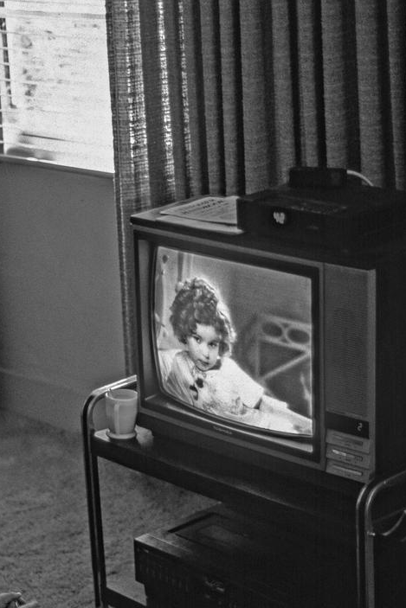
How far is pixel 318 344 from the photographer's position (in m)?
2.54

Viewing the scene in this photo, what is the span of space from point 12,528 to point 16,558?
17 centimetres

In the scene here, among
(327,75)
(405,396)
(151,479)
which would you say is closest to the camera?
(405,396)

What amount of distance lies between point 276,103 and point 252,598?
1196 millimetres

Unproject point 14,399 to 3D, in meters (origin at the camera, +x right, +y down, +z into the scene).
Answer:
(-0.63, 0.32, 4.37)

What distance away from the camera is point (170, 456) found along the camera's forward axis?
2.81 metres

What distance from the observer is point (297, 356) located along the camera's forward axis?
2.59m

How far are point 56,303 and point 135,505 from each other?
802 mm

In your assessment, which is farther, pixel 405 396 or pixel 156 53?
pixel 156 53

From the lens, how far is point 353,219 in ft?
8.10

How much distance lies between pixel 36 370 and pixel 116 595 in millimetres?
1415

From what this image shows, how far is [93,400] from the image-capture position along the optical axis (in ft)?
9.66

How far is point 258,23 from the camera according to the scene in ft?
10.4

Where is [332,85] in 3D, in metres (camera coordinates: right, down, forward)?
(0.30, -0.50, 3.04)

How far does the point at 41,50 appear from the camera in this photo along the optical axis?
3914 millimetres

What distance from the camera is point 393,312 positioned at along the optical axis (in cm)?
247

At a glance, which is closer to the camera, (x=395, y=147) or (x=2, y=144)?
(x=395, y=147)

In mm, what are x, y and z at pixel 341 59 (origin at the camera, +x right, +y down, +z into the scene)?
(314, -556, 3023)

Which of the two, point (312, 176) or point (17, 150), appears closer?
point (312, 176)

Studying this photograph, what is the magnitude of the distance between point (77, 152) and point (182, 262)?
4.08 ft

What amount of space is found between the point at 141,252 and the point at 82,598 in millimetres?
896

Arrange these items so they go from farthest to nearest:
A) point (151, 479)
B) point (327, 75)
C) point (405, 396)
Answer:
point (151, 479) → point (327, 75) → point (405, 396)

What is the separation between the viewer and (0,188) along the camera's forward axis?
4190 mm
